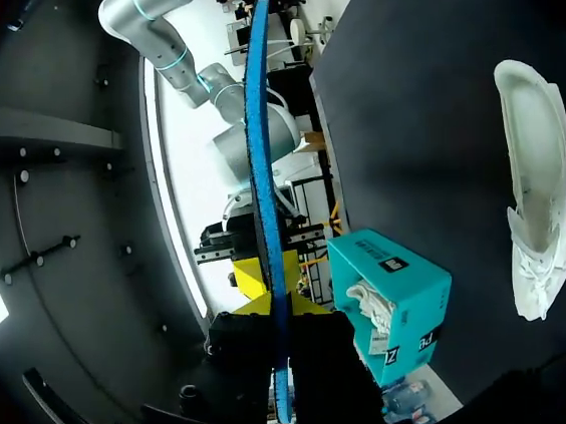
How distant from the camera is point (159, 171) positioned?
2.678 meters

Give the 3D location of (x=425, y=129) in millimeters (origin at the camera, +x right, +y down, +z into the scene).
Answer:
(272, -158, 318)

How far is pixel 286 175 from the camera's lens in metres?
3.149

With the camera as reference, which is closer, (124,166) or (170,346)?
(124,166)

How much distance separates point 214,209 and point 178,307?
178.5 centimetres

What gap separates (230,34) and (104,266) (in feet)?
13.196

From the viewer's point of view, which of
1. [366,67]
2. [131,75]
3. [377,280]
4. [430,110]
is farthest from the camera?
[131,75]

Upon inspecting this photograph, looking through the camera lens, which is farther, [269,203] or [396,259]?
[396,259]

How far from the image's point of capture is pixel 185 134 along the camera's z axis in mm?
2905

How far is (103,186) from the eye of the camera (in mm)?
2254

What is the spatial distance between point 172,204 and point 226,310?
209.3 cm

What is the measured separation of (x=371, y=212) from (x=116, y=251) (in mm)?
3220

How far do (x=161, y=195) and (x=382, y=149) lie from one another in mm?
2959

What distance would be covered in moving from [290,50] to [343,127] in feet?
10.999

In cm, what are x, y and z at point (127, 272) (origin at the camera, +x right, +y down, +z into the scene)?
(-230.4, 89.7, 244.6)

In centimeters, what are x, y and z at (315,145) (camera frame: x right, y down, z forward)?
(39.9, -80.9, 248.7)

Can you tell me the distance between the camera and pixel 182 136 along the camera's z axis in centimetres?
290.7

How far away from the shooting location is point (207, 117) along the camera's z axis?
288.1 centimetres

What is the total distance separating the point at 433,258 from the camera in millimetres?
371

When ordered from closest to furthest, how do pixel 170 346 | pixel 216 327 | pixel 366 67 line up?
pixel 216 327
pixel 366 67
pixel 170 346

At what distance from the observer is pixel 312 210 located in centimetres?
329.0

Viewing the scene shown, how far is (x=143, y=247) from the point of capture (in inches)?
108.43

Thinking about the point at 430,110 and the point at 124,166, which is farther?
the point at 124,166
